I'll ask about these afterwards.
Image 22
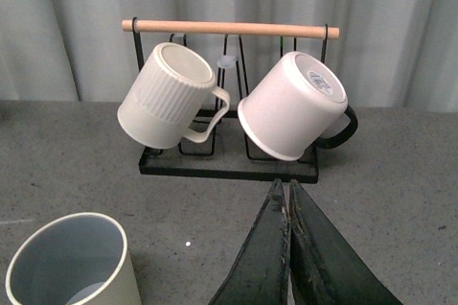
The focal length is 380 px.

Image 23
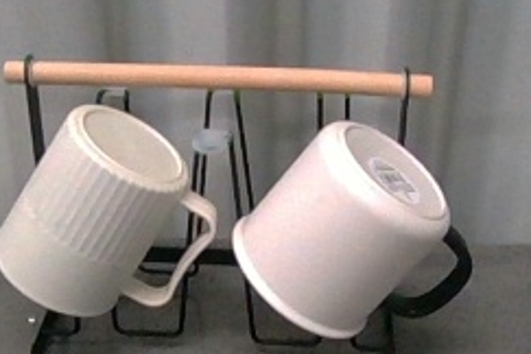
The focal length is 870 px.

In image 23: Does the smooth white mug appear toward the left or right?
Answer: right
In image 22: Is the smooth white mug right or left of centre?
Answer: right
